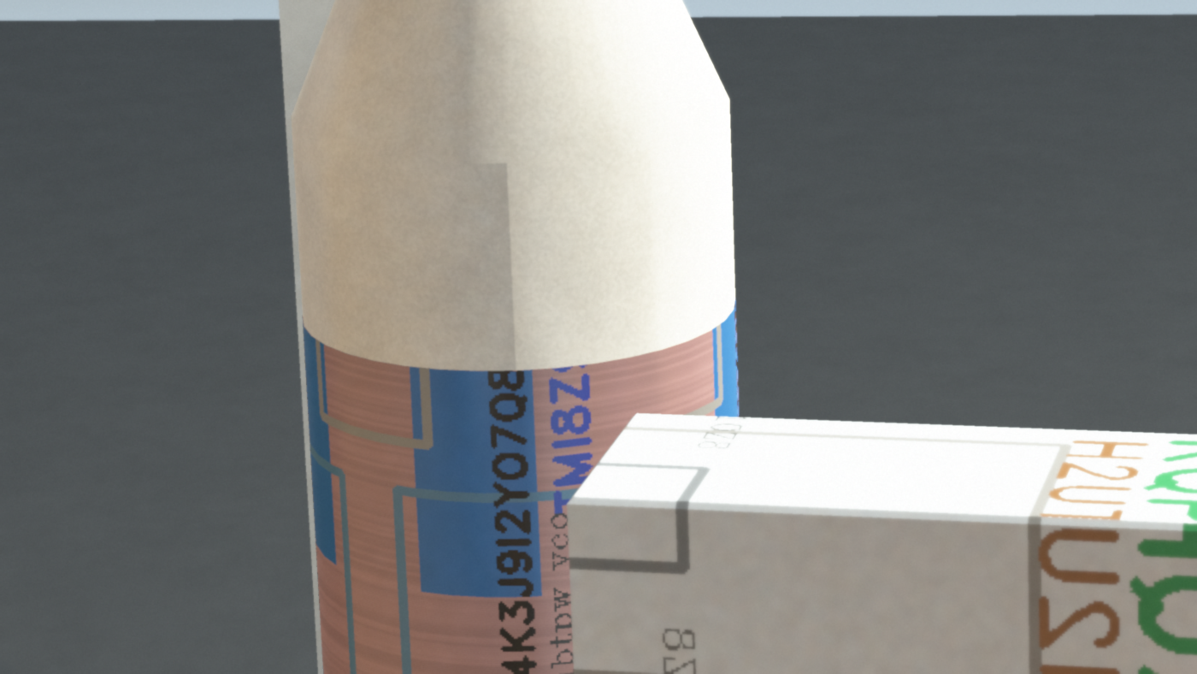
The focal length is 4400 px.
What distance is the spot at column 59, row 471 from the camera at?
Somewhere near 360.1 cm.
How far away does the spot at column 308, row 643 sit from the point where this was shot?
Roughly 319.4 cm.
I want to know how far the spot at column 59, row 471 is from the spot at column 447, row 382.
Approximately 289.3 cm.
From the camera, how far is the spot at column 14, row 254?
Depth: 425.4 cm.
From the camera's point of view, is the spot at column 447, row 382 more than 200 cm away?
No
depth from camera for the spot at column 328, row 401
75.9 cm, roughly.
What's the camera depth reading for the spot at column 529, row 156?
Close to 72.7 cm.
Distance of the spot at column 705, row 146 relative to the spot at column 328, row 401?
My estimate is 7.9 cm.
